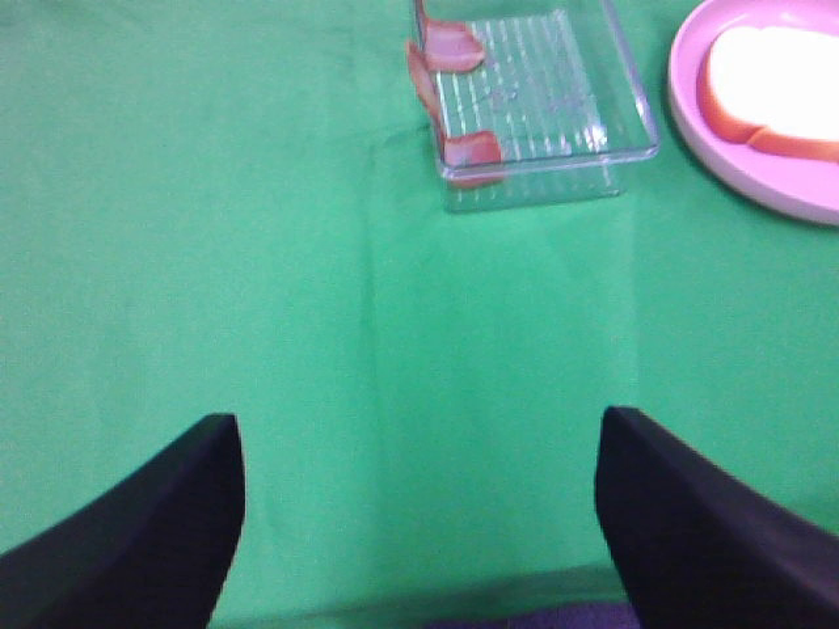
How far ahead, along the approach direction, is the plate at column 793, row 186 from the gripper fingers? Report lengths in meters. ~0.312 m
